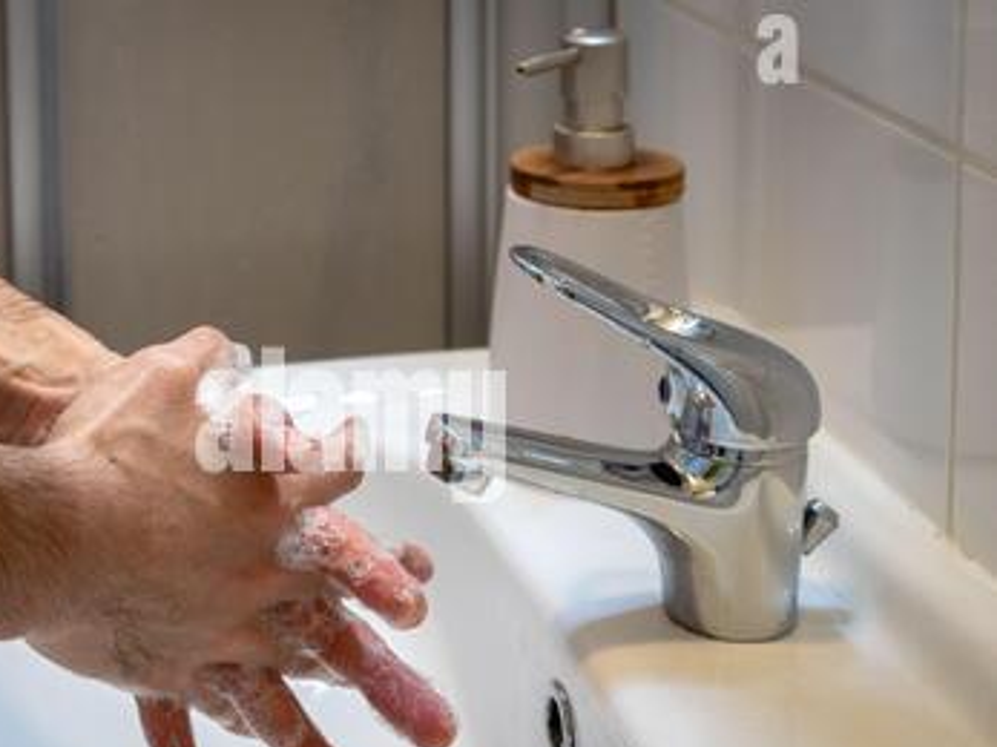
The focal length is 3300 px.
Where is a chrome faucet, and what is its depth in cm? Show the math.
Position in the image: (693, 472)
Endpoints: (512, 260), (797, 558)
Apparent size = √((797 − 512)² + (558 − 260)²) = 412 px
Actual size ≈ 14.8 cm
Distance from the camera = focal length × actual size ÷ apparent size = 3300 × 14.8 ÷ 412 = 118.5 cm
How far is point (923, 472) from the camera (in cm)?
123.5
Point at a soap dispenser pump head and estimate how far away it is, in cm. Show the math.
Position in the image: (590, 99)
Endpoints: (581, 30), (599, 168)
Apparent size = √((599 − 581)² + (168 − 30)²) = 139 px
Actual size ≈ 5.5 cm
Distance from the camera = focal length × actual size ÷ apparent size = 3300 × 5.5 ÷ 139 = 130.6 cm
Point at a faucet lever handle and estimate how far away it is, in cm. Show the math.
Position in the image: (699, 363)
Endpoints: (512, 248), (811, 435)
Apparent size = √((811 − 512)² + (435 − 248)²) = 353 px
Actual size ≈ 12.5 cm
Distance from the camera = focal length × actual size ÷ apparent size = 3300 × 12.5 ÷ 353 = 116.9 cm
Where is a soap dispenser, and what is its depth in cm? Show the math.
Position in the image: (596, 234)
Endpoints: (581, 438), (596, 30)
Apparent size = √((596 − 581)² + (438 − 30)²) = 408 px
Actual size ≈ 16.3 cm
Distance from the camera = focal length × actual size ÷ apparent size = 3300 × 16.3 ÷ 408 = 131.8 cm
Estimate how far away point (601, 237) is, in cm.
131.2
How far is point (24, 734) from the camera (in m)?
1.363
